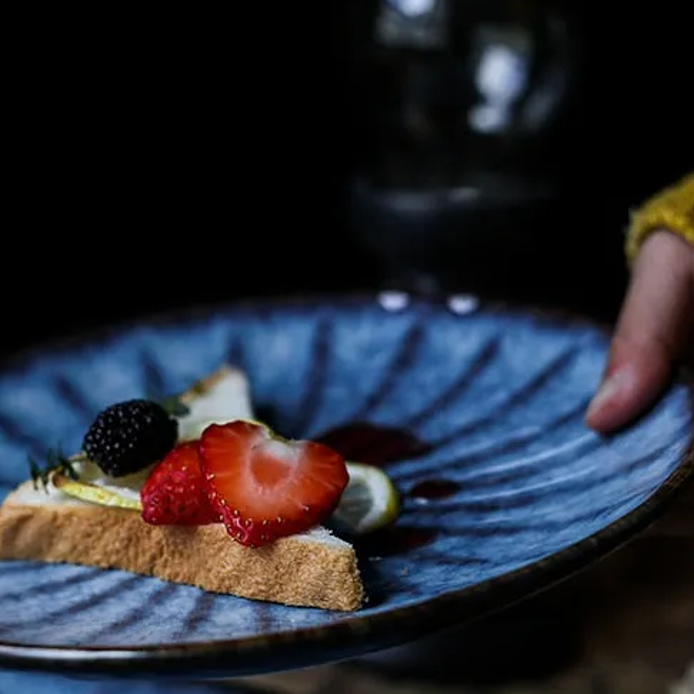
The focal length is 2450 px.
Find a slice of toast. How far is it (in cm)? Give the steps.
Pixel: (182, 546)
Opposite edges: (2, 506), (356, 557)
Size in the image = √((356 - 2)² + (557 - 506)²) = 358 px
Physical size ≈ 9.6 cm
Distance from the camera = focal length × physical size / size in the image = 2450 × 9.6 / 358 = 65.7 cm
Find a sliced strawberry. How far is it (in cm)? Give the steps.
Pixel: (269, 481)
Opposite edges: (203, 461), (337, 501)
Size in the image = √((337 - 203)² + (501 - 461)²) = 140 px
Physical size ≈ 3.7 cm
Distance from the camera = focal length × physical size / size in the image = 2450 × 3.7 / 140 = 64.8 cm
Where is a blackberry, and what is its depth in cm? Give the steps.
Pixel: (130, 436)
Opposite edges: (83, 451), (174, 421)
Size in the image = √((174 - 83)² + (451 - 421)²) = 96 px
Physical size ≈ 2.6 cm
Distance from the camera = focal length × physical size / size in the image = 2450 × 2.6 / 96 = 66.4 cm
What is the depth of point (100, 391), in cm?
76.0
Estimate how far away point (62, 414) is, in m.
0.75
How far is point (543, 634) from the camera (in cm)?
86.1
